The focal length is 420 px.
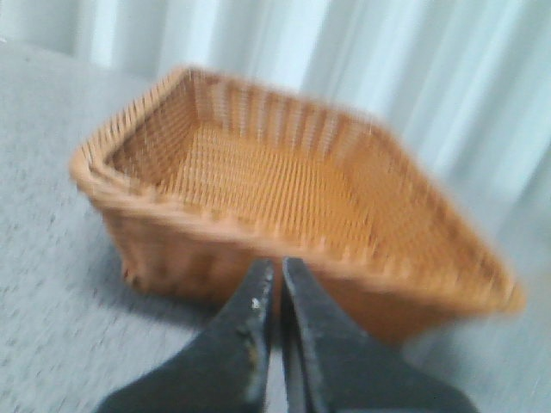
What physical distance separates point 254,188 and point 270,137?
13.5cm

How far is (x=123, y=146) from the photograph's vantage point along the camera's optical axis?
0.241 m

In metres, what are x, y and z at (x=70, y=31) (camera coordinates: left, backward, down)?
(0.296, -0.617, -0.227)

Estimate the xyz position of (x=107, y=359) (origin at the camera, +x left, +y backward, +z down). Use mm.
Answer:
(73, -186, 74)

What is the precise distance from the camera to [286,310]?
0.100 metres

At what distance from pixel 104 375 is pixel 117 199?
0.074 metres

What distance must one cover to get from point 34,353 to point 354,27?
597 mm

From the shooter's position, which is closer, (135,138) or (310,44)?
(135,138)

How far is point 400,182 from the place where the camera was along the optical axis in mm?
368

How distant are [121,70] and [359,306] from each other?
21.15 inches

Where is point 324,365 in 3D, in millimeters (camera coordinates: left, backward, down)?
(-7, -64, 26)

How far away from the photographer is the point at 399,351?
0.255 m

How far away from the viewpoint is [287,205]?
353 millimetres

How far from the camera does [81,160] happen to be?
0.634 ft

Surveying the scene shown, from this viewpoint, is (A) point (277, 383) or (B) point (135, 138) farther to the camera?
(B) point (135, 138)

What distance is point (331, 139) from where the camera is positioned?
0.493m

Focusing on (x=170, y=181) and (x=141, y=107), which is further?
(x=170, y=181)

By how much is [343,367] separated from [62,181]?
0.291m

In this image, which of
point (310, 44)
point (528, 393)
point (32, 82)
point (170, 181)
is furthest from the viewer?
point (310, 44)

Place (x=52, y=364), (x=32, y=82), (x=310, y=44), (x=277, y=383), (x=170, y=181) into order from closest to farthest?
(x=52, y=364)
(x=277, y=383)
(x=170, y=181)
(x=32, y=82)
(x=310, y=44)

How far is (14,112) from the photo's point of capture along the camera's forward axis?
382 millimetres

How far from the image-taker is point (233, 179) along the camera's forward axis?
1.206 feet

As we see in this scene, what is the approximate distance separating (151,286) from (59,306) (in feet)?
0.138
